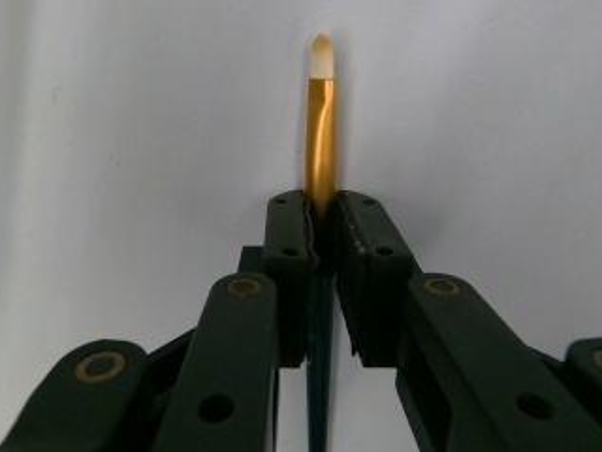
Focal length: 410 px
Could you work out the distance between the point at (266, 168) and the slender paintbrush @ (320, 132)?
16 mm

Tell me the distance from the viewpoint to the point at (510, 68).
88 mm

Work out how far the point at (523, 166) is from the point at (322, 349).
66 mm

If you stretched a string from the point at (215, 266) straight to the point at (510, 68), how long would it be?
86 mm

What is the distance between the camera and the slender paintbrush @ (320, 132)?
94 mm

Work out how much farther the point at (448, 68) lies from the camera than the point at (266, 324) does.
25 mm

